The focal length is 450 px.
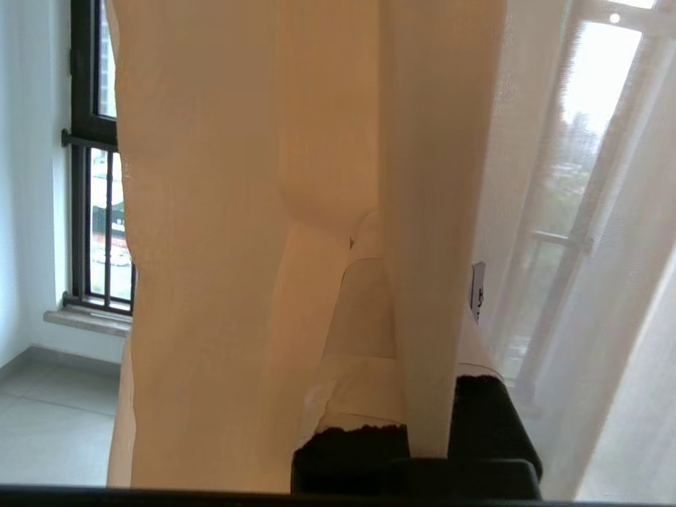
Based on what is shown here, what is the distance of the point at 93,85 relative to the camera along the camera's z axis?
1.857 metres

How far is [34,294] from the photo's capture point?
201.2cm

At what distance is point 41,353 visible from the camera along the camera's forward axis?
2113 mm

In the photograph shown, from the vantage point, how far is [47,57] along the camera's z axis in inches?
68.90

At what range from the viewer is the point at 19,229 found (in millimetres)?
1899

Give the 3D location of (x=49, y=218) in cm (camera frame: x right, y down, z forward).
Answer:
(-118.5, -14.3, 191.5)

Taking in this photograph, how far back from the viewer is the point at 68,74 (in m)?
1.849

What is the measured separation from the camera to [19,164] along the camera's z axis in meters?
1.832

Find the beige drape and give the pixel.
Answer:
(208, 210)

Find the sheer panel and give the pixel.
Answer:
(666, 247)

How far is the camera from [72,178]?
1960 millimetres
